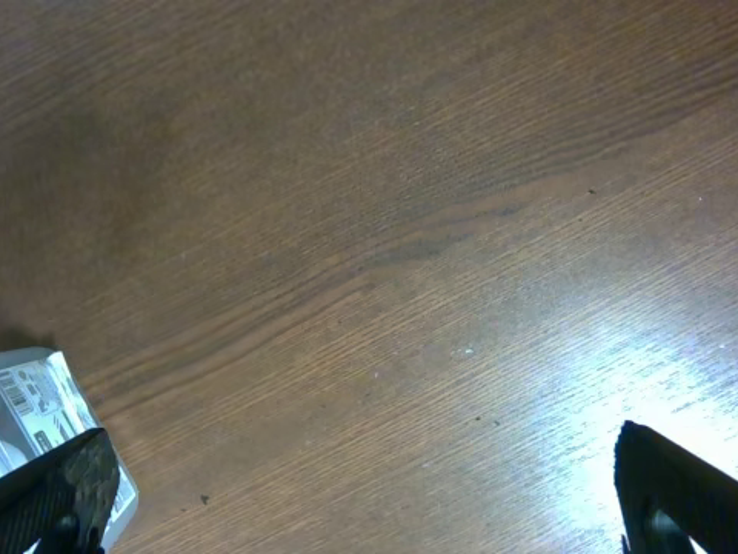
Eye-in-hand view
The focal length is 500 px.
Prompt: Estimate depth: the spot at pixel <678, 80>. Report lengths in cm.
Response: 30.2 centimeters.

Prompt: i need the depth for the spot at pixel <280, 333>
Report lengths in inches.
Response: 11.3 inches.

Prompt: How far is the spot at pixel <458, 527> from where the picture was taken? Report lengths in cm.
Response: 29.4 centimeters.

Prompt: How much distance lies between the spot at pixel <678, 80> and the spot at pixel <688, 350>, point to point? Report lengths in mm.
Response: 160 millimeters.

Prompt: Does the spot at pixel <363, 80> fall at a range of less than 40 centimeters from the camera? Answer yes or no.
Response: Yes.

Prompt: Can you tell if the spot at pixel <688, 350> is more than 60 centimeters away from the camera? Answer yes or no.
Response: No.

